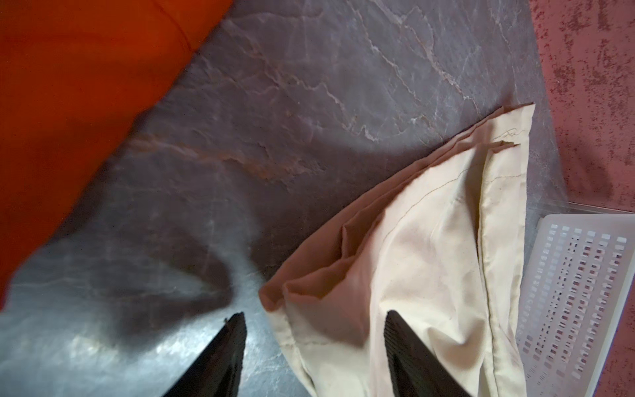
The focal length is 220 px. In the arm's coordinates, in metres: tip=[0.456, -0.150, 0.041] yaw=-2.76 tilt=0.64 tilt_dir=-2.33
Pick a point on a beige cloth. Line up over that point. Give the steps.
Beige cloth: pixel (420, 251)
Going straight down, the gripper lands at: (282, 290)
Gap right in the picture ≈ 0.106 m
Gap up in the picture ≈ -0.003 m
Picture right, in the arm's axes = (cos(yaw), sin(yaw)) = (cos(-2.76), sin(-2.76)) = (-0.928, -0.372)
Picture up, in the arm's axes = (-sin(yaw), cos(yaw)) = (0.372, -0.928)
Move = gap right × picture right + gap up × picture up = 0.106 × (-0.928, -0.372) + (-0.003) × (0.372, -0.928) = (-0.099, -0.037) m
Target = tip + move = (0.456, -0.150) + (-0.099, -0.037) = (0.357, -0.187) m
Length of the move = √((-0.099)² + (-0.037)²) = 0.106 m
Lined up before the move (within 0.02 m)? 0.106 ≥ 0.02, so no
